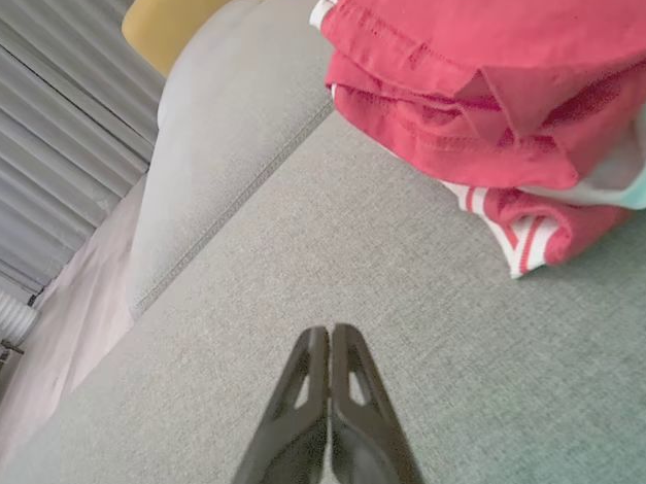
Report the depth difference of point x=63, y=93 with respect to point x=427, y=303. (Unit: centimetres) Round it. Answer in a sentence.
The range offset of point x=63, y=93 beyond point x=427, y=303 is 322 cm.
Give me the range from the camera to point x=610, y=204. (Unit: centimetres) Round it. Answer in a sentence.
The range from the camera to point x=610, y=204 is 15 cm.
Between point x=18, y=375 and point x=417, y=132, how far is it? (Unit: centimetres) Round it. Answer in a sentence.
The actual distance between point x=417, y=132 and point x=18, y=375 is close to 307 cm.
